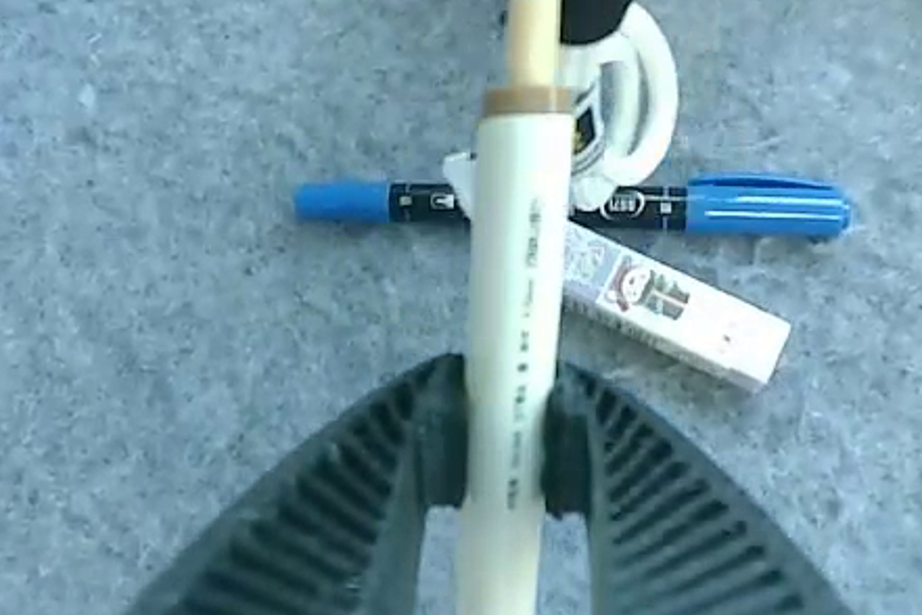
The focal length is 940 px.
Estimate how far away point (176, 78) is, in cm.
26.9
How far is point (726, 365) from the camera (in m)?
0.219
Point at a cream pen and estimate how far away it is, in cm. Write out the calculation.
Pixel: (521, 226)
Opposite edges: (469, 342), (557, 347)
Size in pixels = sqrt((557 - 469)^2 + (347 - 342)^2) = 88 px
True size: about 1.1 cm
Distance = focal length * true size / size in pixels = 940 * 1.1 / 88 = 11.8 cm
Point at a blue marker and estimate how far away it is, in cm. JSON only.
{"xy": [728, 206], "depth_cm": 23.8}
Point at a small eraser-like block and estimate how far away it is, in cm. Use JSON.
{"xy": [684, 308], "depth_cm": 22.4}
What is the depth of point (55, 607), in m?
0.219
